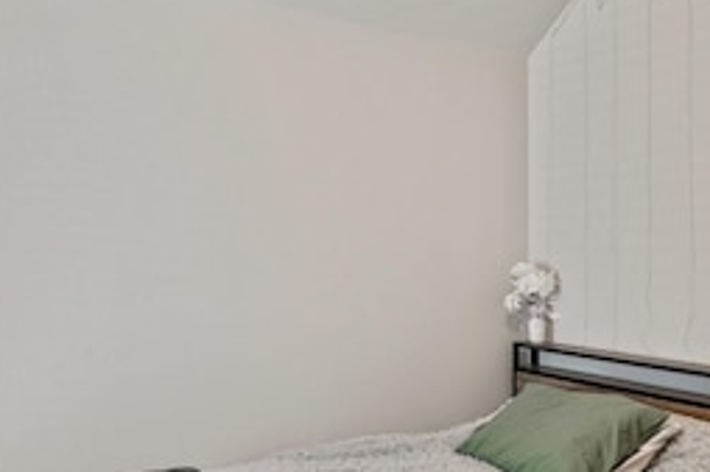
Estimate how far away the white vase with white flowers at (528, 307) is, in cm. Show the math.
Endpoints: (532, 261), (532, 343)
Real span ≈ 38.3 cm
Span in pixels = 343 - 261 = 82 px
Focal length ≈ 790 px
Distance = focal length × real span / span in pixels = 790 × 38.3 / 82 = 369.0 cm
